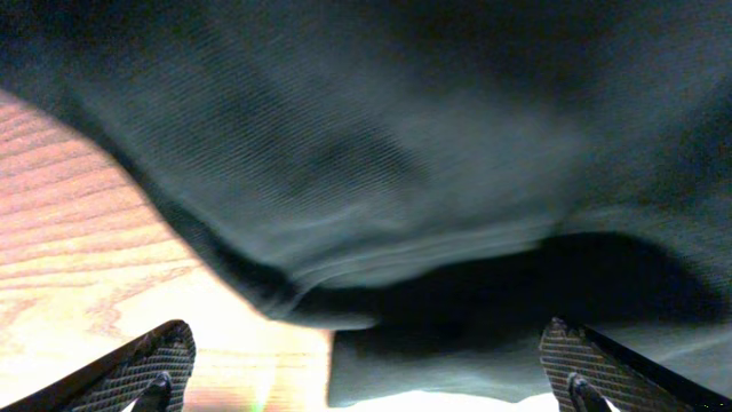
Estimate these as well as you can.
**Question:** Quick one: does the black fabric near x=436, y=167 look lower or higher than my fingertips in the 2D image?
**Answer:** higher

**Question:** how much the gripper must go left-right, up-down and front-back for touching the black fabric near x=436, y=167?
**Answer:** 1.8 cm right, 3.9 cm up, 1.9 cm forward

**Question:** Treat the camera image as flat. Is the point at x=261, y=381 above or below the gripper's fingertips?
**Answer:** below

